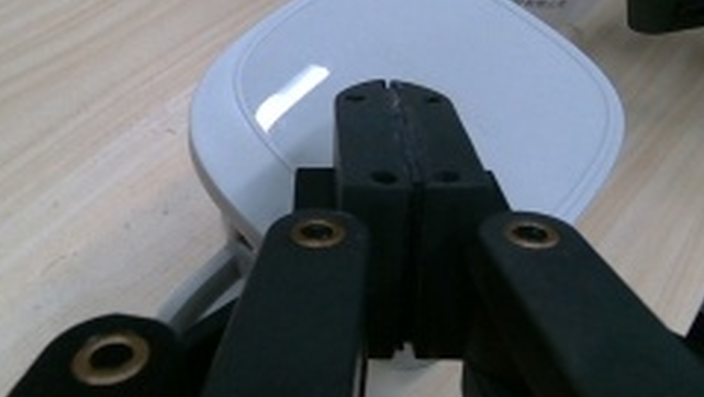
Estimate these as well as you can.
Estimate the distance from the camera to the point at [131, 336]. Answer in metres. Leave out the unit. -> 0.064
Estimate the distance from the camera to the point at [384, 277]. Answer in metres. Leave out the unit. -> 0.088
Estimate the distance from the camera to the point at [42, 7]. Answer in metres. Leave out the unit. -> 0.273
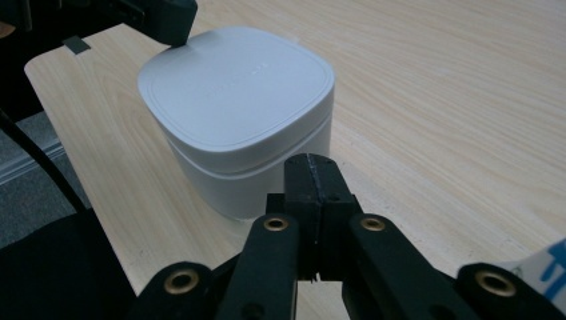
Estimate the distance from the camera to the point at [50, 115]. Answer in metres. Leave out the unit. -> 0.295
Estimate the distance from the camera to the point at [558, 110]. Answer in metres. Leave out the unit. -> 0.262
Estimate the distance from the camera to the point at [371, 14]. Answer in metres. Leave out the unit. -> 0.385
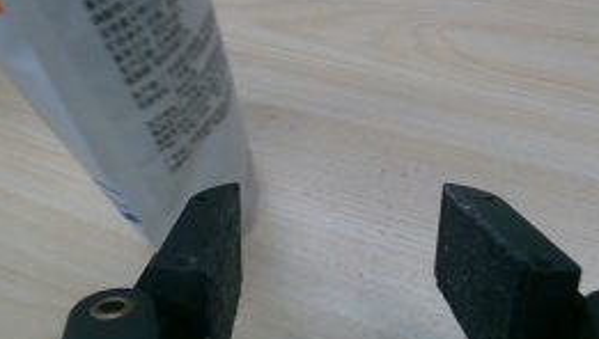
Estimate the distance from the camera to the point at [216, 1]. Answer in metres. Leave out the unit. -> 0.280
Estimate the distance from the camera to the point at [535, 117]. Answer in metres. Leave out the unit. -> 0.199
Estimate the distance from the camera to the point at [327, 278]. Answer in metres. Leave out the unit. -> 0.165
